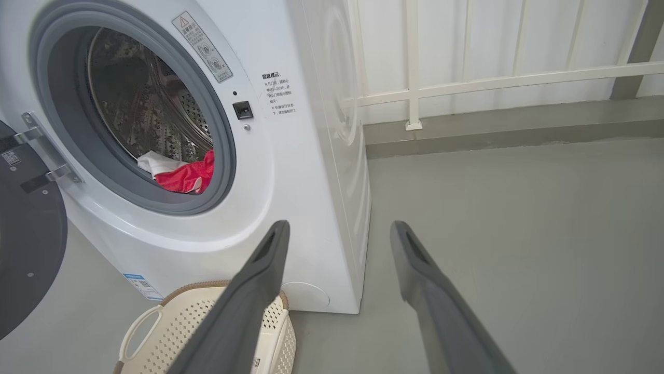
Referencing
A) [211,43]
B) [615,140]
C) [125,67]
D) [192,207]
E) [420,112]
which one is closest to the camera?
[211,43]

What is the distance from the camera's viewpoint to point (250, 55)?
0.888 ft

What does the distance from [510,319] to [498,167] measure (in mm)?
626

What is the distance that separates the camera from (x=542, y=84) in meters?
1.103

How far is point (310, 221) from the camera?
403 mm

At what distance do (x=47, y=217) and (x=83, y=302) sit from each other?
0.550m

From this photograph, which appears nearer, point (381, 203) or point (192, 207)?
point (192, 207)

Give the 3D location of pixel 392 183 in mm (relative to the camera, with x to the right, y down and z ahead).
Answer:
(236, -102, 993)

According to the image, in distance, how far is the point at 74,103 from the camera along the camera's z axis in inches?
16.32

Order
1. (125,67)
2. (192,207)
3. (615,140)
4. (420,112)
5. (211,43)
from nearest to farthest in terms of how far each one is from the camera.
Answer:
1. (211,43)
2. (192,207)
3. (125,67)
4. (615,140)
5. (420,112)

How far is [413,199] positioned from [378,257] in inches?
11.41

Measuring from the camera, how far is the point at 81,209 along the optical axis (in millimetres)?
499

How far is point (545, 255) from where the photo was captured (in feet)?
1.946

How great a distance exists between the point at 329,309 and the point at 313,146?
380 mm

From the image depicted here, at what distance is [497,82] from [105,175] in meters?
1.381

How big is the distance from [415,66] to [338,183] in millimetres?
941

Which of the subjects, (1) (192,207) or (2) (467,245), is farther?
(2) (467,245)

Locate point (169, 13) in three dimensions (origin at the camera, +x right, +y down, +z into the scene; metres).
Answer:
(-0.185, -0.224, 0.276)

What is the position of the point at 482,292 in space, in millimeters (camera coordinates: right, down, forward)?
(333, 184, 557)

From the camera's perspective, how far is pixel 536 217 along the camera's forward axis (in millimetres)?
695

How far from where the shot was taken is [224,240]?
0.491 meters

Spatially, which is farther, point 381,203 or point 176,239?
point 381,203

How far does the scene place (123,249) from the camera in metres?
0.559
